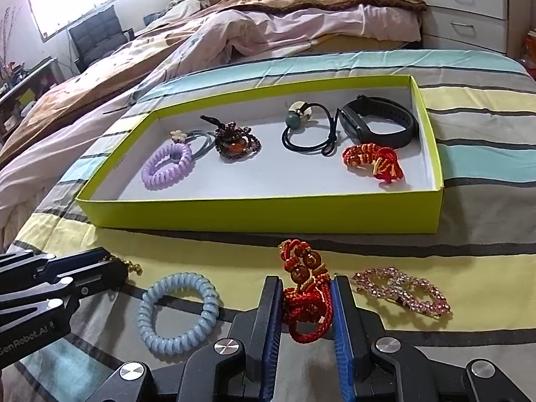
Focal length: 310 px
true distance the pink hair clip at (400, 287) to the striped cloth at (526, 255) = 8 centimeters
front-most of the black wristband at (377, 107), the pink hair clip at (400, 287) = The pink hair clip
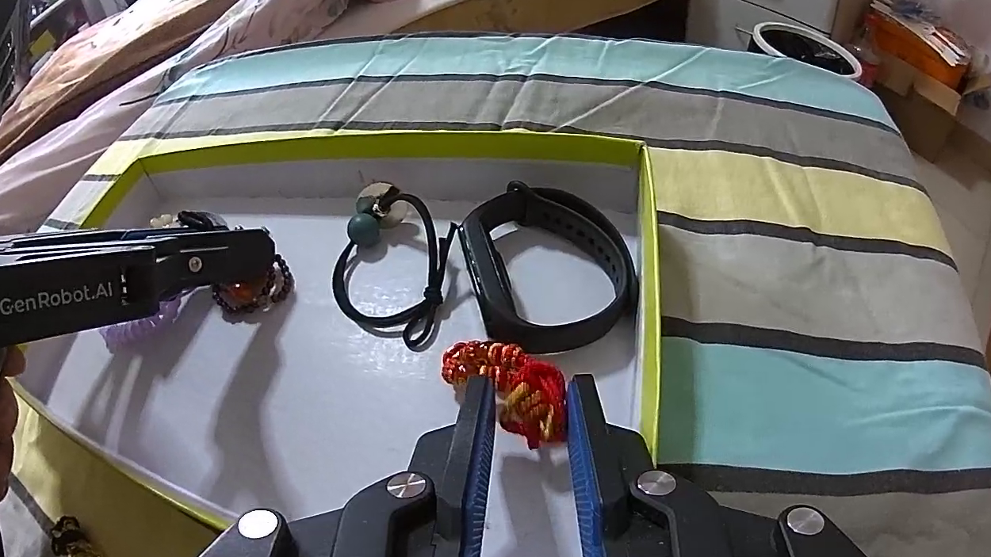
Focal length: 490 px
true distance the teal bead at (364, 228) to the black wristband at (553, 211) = 7 centimeters
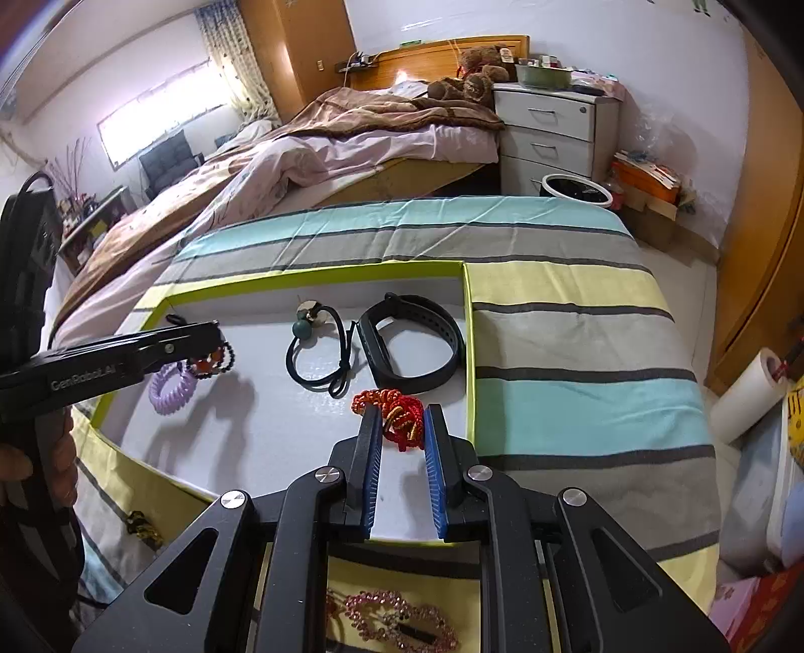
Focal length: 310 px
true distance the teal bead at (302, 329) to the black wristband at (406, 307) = 7 centimeters
